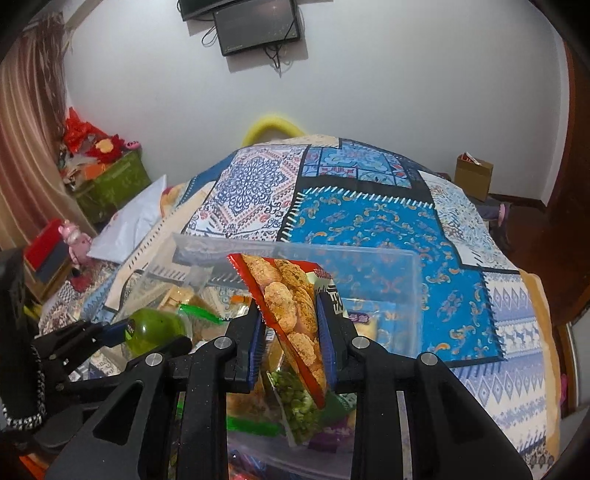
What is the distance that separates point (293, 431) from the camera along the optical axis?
0.11 meters

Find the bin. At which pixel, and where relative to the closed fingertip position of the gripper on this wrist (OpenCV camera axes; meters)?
(415, 295), offset (0.082, -0.003, 0.001)

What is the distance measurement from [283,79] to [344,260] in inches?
44.40

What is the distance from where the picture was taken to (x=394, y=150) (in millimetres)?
1088

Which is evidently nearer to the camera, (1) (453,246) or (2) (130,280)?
(1) (453,246)

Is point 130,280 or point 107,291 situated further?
point 107,291

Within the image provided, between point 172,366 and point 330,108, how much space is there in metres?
1.22

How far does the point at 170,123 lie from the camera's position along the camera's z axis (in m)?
1.15

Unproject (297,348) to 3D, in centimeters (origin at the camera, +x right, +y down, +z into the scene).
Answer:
(0.4, 4.6, 9.5)

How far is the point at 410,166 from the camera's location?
409mm

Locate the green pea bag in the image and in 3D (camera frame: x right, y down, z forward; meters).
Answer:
[295,406], at (0.004, 0.100, 0.116)

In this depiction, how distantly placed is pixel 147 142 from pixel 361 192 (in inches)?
61.42

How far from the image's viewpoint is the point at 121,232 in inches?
27.61

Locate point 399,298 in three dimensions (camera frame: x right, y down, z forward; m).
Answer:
(0.108, 0.052, 0.199)

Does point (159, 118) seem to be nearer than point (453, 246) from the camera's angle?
No

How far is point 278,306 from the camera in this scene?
0.10 meters

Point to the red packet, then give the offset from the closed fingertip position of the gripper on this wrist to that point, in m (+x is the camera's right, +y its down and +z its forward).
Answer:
(291,314), offset (0.000, -0.005, -0.029)

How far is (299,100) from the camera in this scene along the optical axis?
100.3 cm

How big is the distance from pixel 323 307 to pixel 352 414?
9.6cm

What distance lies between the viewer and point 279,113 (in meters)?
1.07
